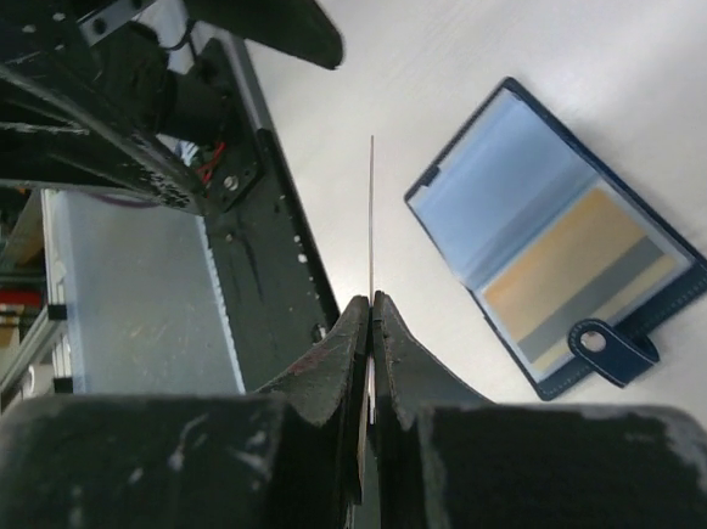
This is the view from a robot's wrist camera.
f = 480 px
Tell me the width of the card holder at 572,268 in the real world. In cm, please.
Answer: 10.2 cm
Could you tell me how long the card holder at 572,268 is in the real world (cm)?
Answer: 17.0 cm
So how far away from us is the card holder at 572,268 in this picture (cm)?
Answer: 24.4 cm
